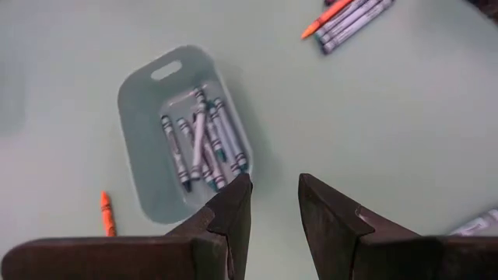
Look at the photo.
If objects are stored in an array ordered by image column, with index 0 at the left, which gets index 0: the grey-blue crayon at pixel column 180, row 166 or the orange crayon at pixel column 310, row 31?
the grey-blue crayon
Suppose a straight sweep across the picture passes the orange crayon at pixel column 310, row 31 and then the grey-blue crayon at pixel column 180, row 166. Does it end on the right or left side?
left
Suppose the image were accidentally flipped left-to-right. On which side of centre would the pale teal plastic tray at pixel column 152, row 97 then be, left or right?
right
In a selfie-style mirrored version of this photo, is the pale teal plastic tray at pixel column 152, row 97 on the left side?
no
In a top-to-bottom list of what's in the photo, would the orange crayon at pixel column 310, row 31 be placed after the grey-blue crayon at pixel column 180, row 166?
no
